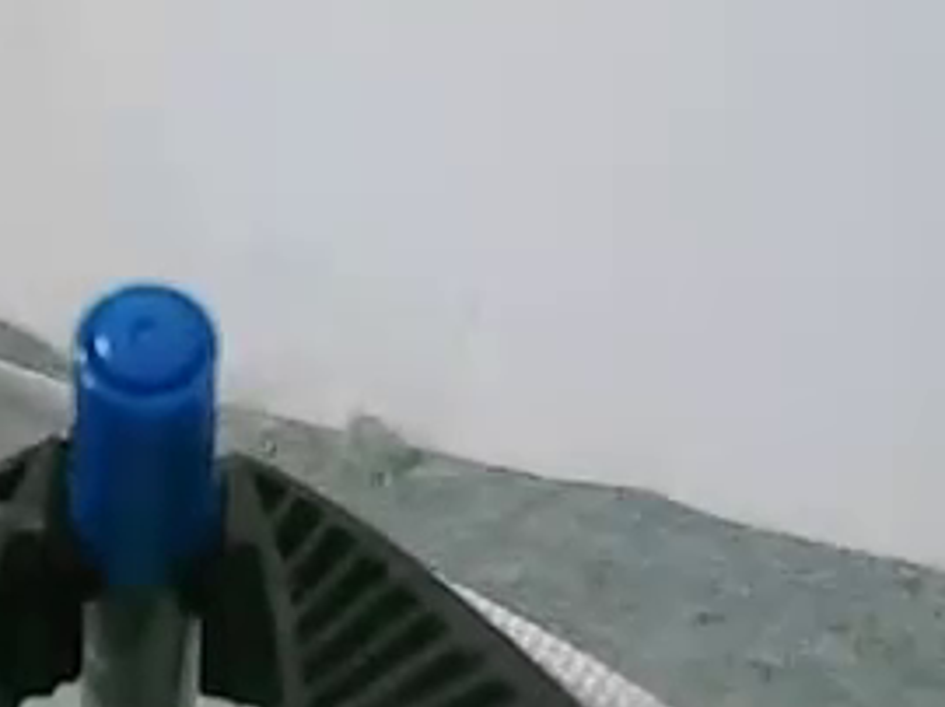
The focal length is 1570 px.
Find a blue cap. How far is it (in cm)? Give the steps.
Location: (145, 348)
Edges: (143, 285), (143, 586)
Size in pixels = 586 − 285 = 301 px
True size ≈ 2.3 cm
Depth = focal length × true size / size in pixels = 1570 × 2.3 / 301 = 12.0 cm
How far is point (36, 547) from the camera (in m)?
0.116
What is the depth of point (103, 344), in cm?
11.6
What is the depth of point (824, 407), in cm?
47.2
